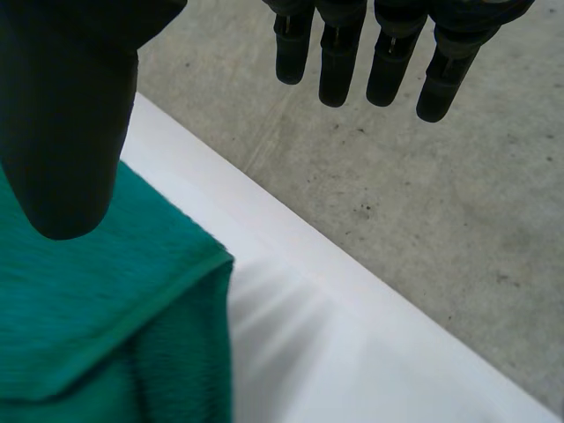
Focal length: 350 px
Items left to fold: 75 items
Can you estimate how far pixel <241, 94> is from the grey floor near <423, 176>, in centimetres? 33.1
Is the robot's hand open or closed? The hand is open.
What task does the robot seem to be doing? Handling or folding a cloth
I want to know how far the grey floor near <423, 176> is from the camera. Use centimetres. 49.5
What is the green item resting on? The green cloth is resting on a white surface.
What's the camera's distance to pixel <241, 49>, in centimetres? 59.5
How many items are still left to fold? 75 items
